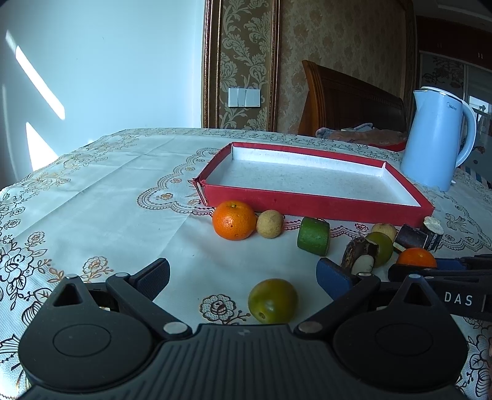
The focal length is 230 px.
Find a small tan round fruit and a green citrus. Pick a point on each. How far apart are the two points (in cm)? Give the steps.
Small tan round fruit: pixel (270, 223), depth: about 22.4 cm
Green citrus: pixel (273, 301), depth: about 13.6 cm
Offset in the image plane: about 4.3 cm
Depth offset = 22.4 - 13.6 = 8.8 cm
Straight-line distance = sqrt(offset in the image plane^2 + depth offset^2) = sqrt(4.3^2 + 8.8^2) = 9.8 cm
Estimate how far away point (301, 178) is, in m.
0.371
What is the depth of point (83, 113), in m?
0.704
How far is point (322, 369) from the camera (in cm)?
4.2
